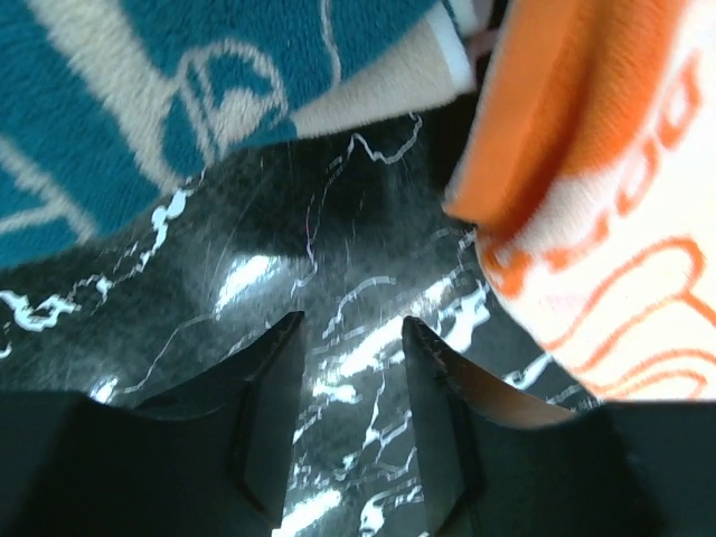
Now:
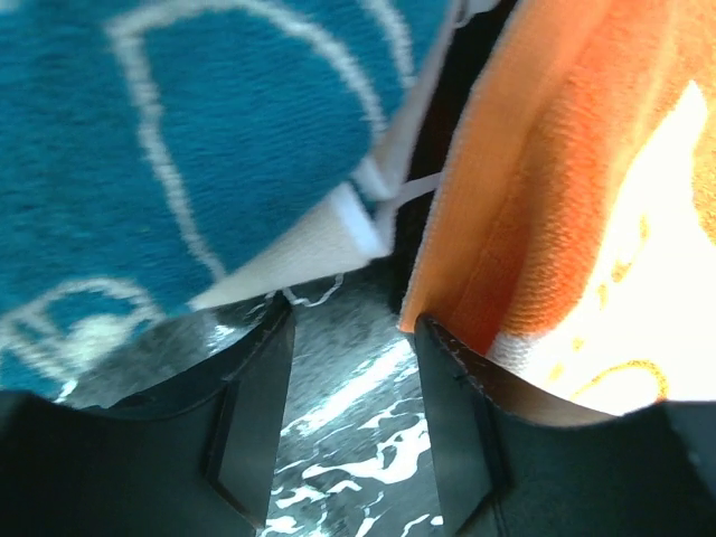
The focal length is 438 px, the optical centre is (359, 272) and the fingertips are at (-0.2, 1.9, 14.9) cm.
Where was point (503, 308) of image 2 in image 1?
[563, 149]
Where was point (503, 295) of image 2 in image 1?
[564, 134]
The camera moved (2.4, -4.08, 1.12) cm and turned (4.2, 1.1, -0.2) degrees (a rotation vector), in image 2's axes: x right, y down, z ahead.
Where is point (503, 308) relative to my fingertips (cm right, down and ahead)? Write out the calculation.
Match in image 1: (563, 149)
Lens distortion: small
Corrected for the turn = (563, 149) rotated by (-4.2, -1.1, 0.2) degrees = (550, 185)
Shift in y = 185 - 308 = -123 px
Pixels from centre = 185 - 272 = -87 px
Depth = (focal length * move down - pixels from centre * move ahead) / shift = (438 * (-4.08) - (-87) * 1.12) / (-123) = (-1787.04 - (-97.44)) / (-123) = -1689.6 / (-123) = 13.7 cm
Right of the camera = (x - centre x) * depth / focal length = (503 - 359) * 13.7 / 438 = 4.5 cm
Down from the camera = (y - centre y) * depth / focal length = (308 - 272) * 13.7 / 438 = 1.1 cm
From the fingertips = (right, down, depth) - fingertips = (4.5, 1.1, 13.7) - (-0.2, 1.9, 14.9) = (4.7, -0.8, -1.2) cm
Would the fingertips close on that exact spot? maybe
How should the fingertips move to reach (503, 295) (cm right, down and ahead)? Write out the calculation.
Match in image 1: (564, 134)
Lens distortion: small
Corrected for the turn = (564, 134) rotated by (-4.2, -1.1, 0.2) degrees = (550, 170)
Shift in y = 170 - 295 = -125 px
Pixels from centre = 170 - 272 = -102 px
Depth = (focal length * move down - pixels from centre * move ahead) / shift = (438 * (-4.08) - (-102) * 1.12) / (-125) = (-1787.04 - (-114.24)) / (-125) = -1672.8 / (-125) = 13.4 cm
Right of the camera = (x - centre x) * depth / focal length = (503 - 359) * 13.4 / 438 = 4.4 cm
Down from the camera = (y - centre y) * depth / focal length = (295 - 272) * 13.4 / 438 = 0.7 cm
From the fingertips = (right, down, depth) - fingertips = (4.4, 0.7, 13.4) - (-0.2, 1.9, 14.9) = (4.6, -1.2, -1.5) cm
Would the fingertips close on that exact spot? no
